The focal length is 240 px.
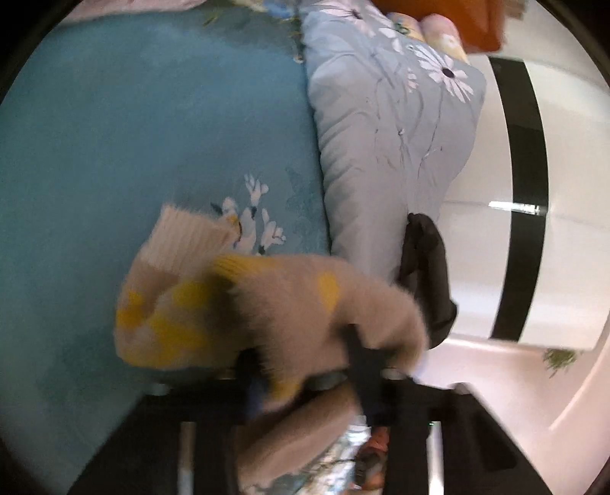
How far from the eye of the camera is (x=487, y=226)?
1.061m

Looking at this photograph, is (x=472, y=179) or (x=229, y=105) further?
(x=472, y=179)

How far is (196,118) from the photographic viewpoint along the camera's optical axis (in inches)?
6.17

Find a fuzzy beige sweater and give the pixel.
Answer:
(289, 305)

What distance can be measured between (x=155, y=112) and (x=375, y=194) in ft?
1.085

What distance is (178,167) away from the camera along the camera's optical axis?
15.6cm

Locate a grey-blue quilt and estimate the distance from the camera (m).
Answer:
[388, 126], 0.376 m

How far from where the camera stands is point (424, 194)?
2.229 feet

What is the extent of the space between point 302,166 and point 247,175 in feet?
0.289

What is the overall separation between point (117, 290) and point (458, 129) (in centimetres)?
83.8

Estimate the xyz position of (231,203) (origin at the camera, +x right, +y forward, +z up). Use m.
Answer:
(-0.071, 0.205, 0.058)

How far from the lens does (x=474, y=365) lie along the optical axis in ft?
5.180

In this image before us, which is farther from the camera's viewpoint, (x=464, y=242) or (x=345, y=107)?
(x=464, y=242)

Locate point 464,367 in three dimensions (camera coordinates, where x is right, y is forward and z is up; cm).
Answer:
(144.0, 164.4, -92.3)

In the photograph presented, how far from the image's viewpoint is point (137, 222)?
137 millimetres

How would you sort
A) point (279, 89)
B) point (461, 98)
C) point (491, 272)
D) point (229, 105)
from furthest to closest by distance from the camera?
point (491, 272), point (461, 98), point (279, 89), point (229, 105)

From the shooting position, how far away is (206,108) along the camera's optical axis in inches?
6.35

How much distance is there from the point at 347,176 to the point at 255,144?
4.90 inches

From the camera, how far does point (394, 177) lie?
451mm

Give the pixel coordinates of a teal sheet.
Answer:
(125, 126)

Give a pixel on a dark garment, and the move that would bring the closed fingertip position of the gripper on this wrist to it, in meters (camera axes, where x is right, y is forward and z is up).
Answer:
(427, 274), offset (0.269, 0.347, 0.017)
